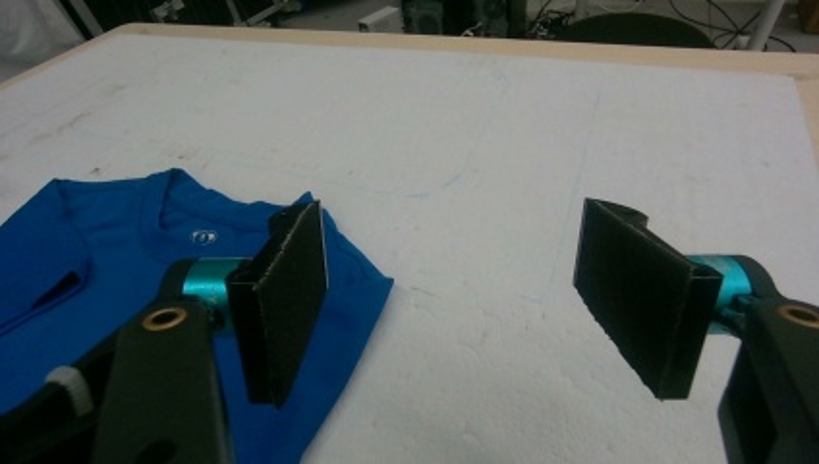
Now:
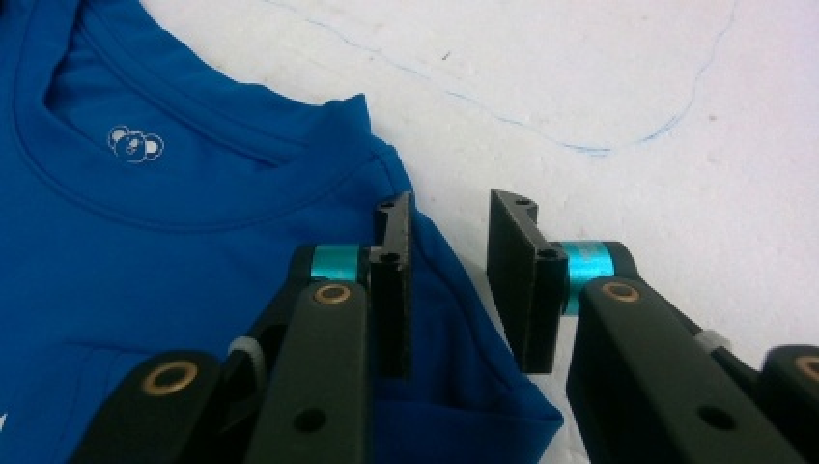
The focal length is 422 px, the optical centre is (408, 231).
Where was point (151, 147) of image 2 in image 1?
[211, 237]
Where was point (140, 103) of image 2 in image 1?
[202, 221]
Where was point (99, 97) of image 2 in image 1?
[181, 223]
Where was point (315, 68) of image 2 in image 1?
[286, 190]
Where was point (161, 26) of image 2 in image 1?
[206, 189]
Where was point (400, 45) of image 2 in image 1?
[327, 172]
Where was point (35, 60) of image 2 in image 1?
[147, 215]
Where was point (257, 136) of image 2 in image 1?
[262, 222]
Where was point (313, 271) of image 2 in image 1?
on the gripper
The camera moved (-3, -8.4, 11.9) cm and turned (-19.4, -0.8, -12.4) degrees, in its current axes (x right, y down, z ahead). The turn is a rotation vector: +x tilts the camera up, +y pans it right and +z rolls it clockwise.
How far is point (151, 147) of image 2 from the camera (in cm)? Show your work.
In image 1: (211, 237)
Lens distortion: small
With the camera's turn undone = (211, 237) rotated by (19.4, 0.8, 12.4) degrees = (224, 44)
Parallax in y = 44 − 147 = -103 px
Pixels from centre = 44 − 231 = -187 px
Depth = (focal length × move down − pixels from centre × move ahead) / parallax = (422 × (-8.4) − (-187) × 11.9) / (-103) = (-3544.8 − (-2225.3)) / (-103) = -1319.5 / (-103) = 12.8 cm
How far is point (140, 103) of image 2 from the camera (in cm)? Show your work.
In image 1: (202, 221)
Lens distortion: small
With the camera's turn undone = (202, 221) rotated by (19.4, 0.8, 12.4) degrees = (215, 24)
Parallax in y = 24 − 103 = -79 px
Pixels from centre = 24 − 231 = -207 px
Depth = (focal length × move down − pixels from centre × move ahead) / parallax = (422 × (-8.4) − (-207) × 11.9) / (-79) = (-3544.8 − (-2463.3)) / (-79) = -1081.5 / (-79) = 13.7 cm
